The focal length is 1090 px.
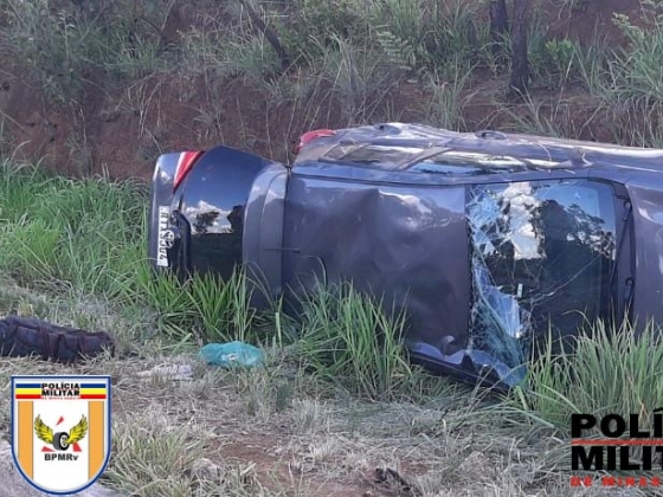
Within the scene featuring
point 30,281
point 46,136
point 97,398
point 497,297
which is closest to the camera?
point 97,398

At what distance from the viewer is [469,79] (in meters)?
8.70

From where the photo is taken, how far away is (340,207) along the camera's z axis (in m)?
5.47

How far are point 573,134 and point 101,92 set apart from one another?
16.2 feet

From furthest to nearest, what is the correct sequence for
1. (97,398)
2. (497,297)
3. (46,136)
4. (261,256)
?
(46,136), (261,256), (497,297), (97,398)

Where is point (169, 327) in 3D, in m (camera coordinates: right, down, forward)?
(-0.89, 0.43, 6.03)

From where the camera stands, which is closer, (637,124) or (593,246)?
(593,246)

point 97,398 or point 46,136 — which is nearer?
point 97,398

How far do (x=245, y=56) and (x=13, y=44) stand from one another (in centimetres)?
249

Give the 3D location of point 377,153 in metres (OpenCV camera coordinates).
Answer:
(0.24, -0.50, 5.68)

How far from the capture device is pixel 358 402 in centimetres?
508

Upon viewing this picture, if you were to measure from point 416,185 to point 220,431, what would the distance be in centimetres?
148

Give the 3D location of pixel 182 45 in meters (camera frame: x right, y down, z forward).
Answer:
(-1.43, -1.95, 10.57)

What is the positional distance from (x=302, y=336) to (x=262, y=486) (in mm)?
1578

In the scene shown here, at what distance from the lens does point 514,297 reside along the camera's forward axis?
4745 millimetres

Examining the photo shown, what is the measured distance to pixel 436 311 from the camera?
16.5 feet

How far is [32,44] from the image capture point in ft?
33.6

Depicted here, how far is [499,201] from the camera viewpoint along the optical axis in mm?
4864

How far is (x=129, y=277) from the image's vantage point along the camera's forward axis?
6.90 meters

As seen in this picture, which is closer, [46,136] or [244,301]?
[244,301]

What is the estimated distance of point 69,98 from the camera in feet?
34.4

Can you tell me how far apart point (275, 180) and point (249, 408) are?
4.61ft

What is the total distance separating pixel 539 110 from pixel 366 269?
3244mm
